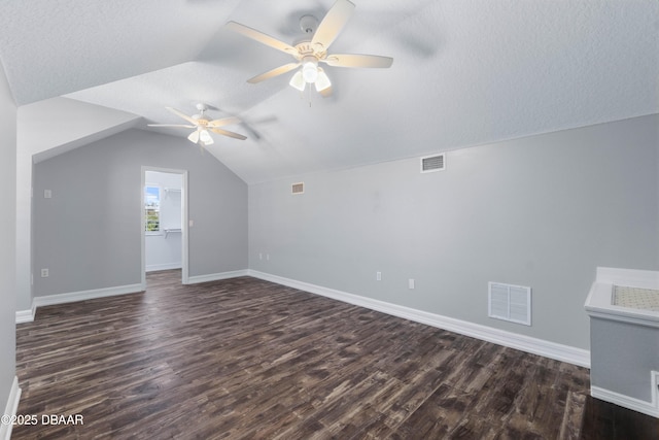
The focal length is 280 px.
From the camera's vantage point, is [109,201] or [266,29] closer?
[266,29]

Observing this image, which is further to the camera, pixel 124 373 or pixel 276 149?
pixel 276 149

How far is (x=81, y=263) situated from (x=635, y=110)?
23.0ft

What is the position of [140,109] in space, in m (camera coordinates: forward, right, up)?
(3.80, -2.61, 1.52)

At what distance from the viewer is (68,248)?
14.3 feet

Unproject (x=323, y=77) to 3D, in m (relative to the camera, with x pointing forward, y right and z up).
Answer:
(2.19, -0.05, 1.13)

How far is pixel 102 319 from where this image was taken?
3.57 meters

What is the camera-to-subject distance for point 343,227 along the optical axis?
176 inches

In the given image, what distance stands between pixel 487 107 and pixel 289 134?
262 centimetres

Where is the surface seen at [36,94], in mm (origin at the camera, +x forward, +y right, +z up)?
(1809, -1926, 826)

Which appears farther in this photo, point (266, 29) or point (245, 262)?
point (245, 262)

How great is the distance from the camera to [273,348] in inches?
109

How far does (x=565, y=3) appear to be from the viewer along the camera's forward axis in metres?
1.76

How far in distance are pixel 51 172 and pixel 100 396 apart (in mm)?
3930

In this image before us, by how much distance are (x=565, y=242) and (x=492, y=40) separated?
1.88 m

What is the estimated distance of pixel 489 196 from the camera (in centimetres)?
296

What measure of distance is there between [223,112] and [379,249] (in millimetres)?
2962

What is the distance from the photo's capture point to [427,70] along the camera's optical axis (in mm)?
2500

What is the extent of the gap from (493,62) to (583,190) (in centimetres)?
139

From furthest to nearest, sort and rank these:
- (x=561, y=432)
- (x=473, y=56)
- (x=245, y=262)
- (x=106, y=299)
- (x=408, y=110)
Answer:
(x=245, y=262) → (x=106, y=299) → (x=408, y=110) → (x=473, y=56) → (x=561, y=432)

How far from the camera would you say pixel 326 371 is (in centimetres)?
236

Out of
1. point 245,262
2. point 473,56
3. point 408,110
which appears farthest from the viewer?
point 245,262

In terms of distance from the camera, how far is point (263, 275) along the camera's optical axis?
6.09m
